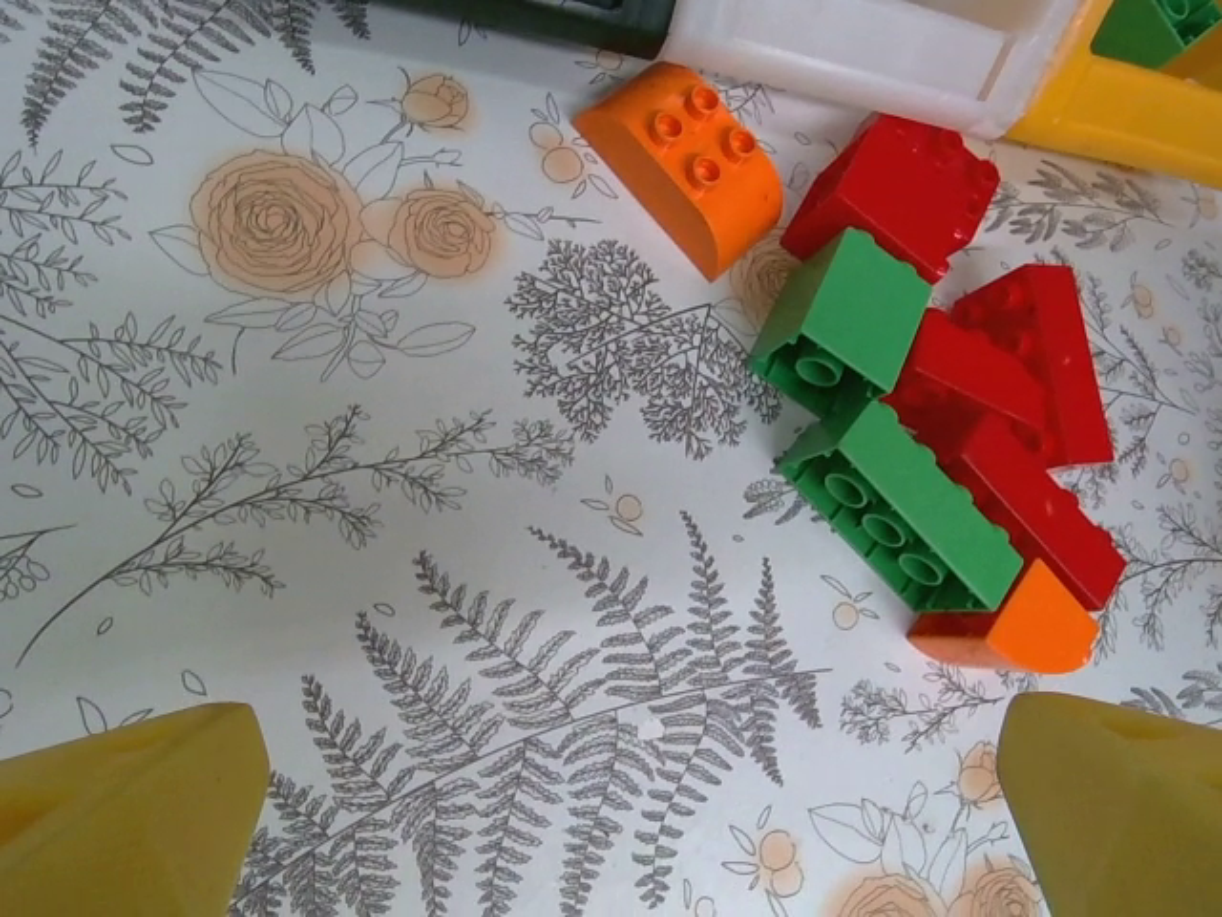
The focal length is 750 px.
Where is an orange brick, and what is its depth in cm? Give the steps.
Pixel: (688, 144)
Edges: (624, 84), (758, 241)
Apparent size = sqrt((758 - 624)^2 + (241 - 84)^2) = 206 px
Real size ≈ 5.9 cm
Distance from the camera = focal length * real size / apparent size = 750 * 5.9 / 206 = 21.5 cm
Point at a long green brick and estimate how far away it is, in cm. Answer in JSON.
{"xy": [907, 507], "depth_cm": 19.5}
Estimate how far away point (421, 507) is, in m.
0.186
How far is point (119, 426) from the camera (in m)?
0.168
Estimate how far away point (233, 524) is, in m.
0.172
